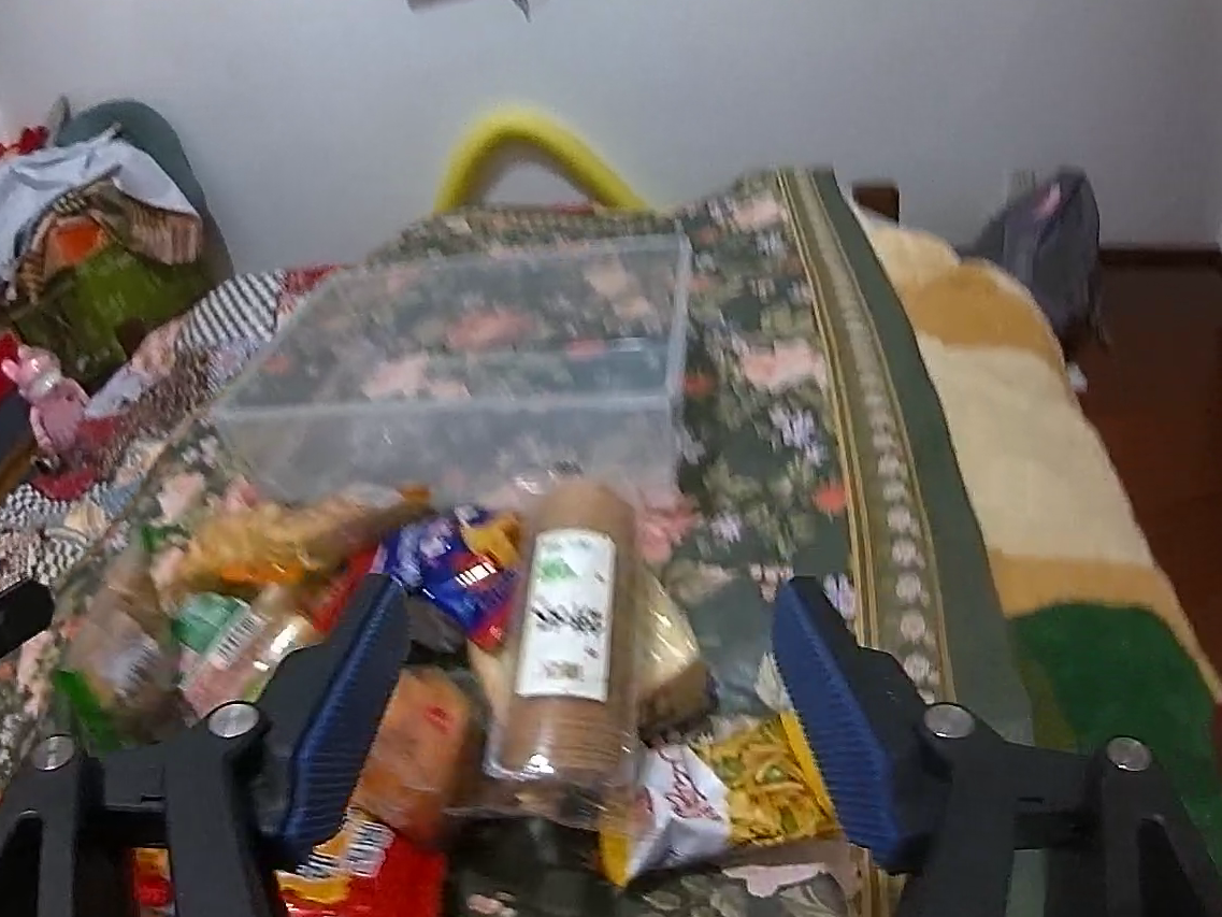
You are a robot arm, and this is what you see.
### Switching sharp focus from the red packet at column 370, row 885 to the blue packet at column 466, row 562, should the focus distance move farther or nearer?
Farther.

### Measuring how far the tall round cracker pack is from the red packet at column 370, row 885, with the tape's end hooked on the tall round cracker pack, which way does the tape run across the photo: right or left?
Left.

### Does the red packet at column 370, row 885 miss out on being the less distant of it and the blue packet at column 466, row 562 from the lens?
No.

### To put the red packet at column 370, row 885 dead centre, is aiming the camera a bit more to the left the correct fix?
Yes.

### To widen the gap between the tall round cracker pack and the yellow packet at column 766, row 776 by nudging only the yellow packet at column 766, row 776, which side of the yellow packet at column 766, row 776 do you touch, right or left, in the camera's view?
Left.

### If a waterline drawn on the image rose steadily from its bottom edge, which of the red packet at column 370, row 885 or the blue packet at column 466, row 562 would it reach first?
The red packet.

